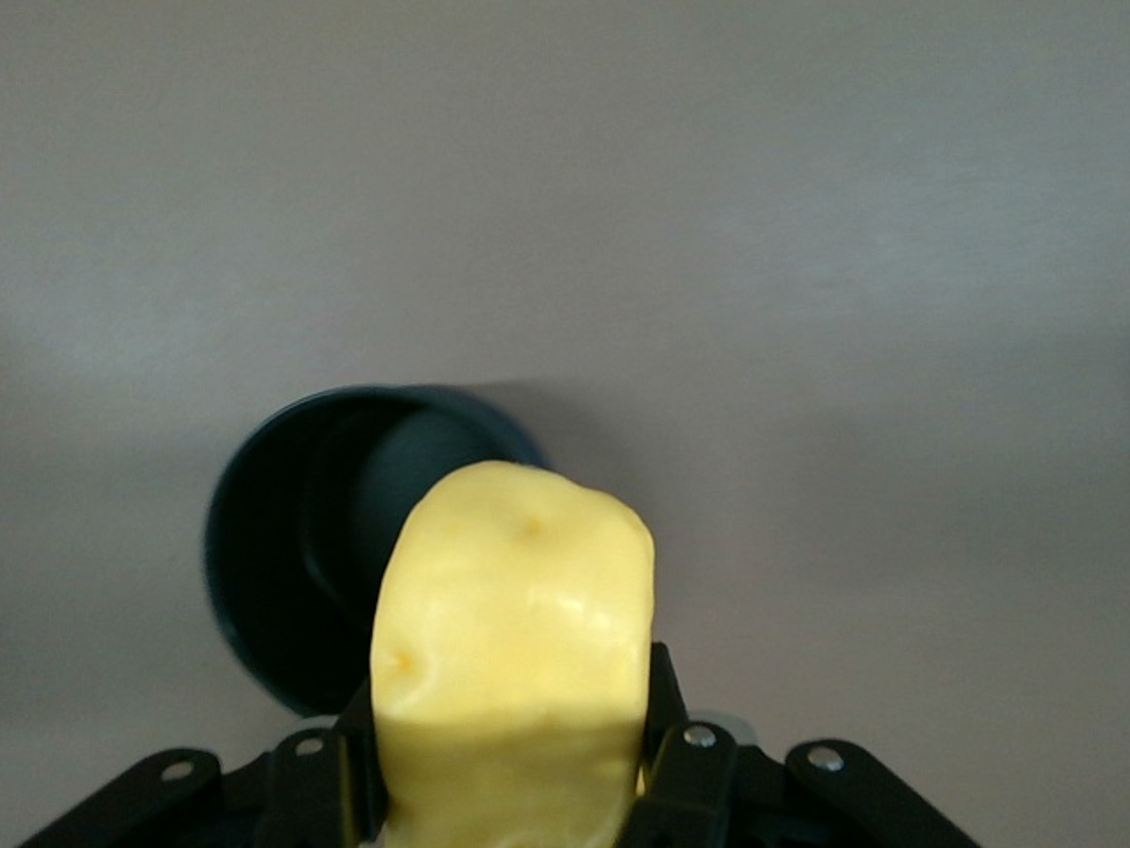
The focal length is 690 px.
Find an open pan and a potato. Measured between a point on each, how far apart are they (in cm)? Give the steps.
Open pan: at (327, 550), depth ≈ 39.7 cm
Potato: at (512, 665), depth ≈ 12.0 cm
Offset in the image plane ≈ 13.4 cm
Depth offset = 39.7 - 12.0 = 27.7 cm
Straight-line distance = √(offset in the image plane² + depth offset²) = √(13.4² + 27.7²) = 30.8 cm
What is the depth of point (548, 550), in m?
0.13
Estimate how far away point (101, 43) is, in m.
0.37
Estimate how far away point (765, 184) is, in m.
0.36
